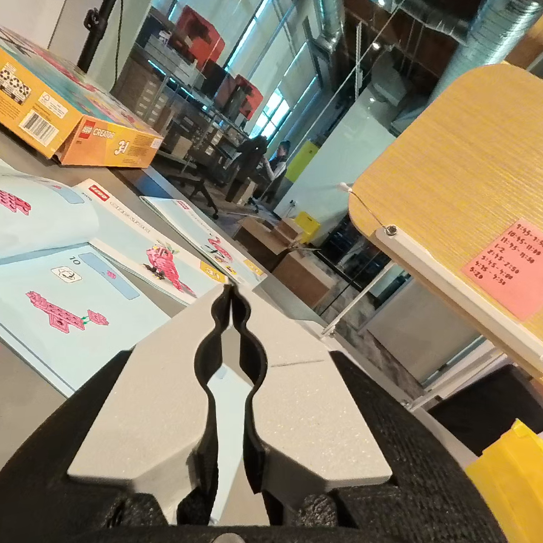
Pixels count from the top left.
(1) Depth-wise, the spot at pixel (494, 14) or the spot at pixel (466, 87): which comes first?
Solution: the spot at pixel (466, 87)
(2) The spot at pixel (127, 183) is how far from the camera?
Solution: 481 mm
(3) How much farther than the spot at pixel (155, 436) is the spot at pixel (425, 321) from the camera?
Solution: 4056 mm
(4) What's the distance to the spot at pixel (164, 53) from the camera position?
Solution: 3355 mm
(5) Judging from the image, how far is the spot at pixel (425, 321) from the spot at pixel (466, 87)?
Solution: 4065 mm
